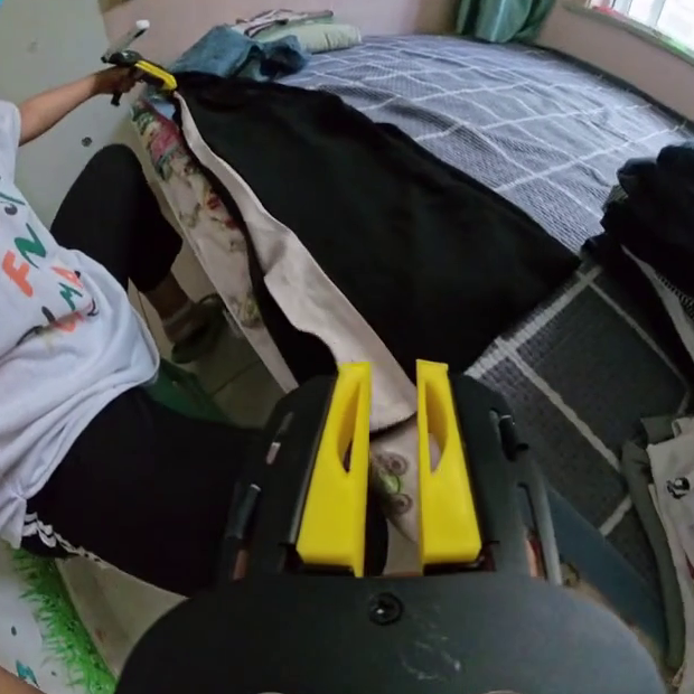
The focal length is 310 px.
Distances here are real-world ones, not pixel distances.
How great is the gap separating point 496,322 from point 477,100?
72.9cm

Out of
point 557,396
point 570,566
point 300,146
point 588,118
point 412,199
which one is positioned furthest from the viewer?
point 588,118

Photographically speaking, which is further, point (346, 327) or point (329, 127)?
point (329, 127)

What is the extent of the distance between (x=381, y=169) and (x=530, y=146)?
353mm

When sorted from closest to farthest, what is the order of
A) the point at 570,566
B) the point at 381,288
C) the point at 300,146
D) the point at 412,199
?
the point at 570,566 < the point at 381,288 < the point at 412,199 < the point at 300,146

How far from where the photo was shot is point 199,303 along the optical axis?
35.15 inches

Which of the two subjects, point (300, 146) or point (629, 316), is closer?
point (629, 316)

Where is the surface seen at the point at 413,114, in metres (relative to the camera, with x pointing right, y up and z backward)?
(0.119, 0.504, -0.568)

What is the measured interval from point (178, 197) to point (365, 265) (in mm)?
427

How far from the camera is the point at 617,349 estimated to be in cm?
27.2

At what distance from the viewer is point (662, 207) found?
18.8 cm

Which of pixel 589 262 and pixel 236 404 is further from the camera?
pixel 236 404

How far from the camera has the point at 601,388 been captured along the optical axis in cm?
25.4

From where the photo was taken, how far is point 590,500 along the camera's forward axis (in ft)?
0.665

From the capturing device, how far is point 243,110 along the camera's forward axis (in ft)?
1.982

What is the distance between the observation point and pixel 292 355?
1.071 ft

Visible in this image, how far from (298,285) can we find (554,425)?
300 millimetres

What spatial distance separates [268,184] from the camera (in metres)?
0.446

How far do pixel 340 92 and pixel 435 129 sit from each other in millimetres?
307

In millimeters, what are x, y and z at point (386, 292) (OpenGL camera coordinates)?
(41, 58, -331)

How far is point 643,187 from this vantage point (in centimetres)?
19.5

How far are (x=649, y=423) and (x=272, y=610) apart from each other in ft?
1.185

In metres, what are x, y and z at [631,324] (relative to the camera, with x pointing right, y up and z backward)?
(0.349, 0.037, -0.284)
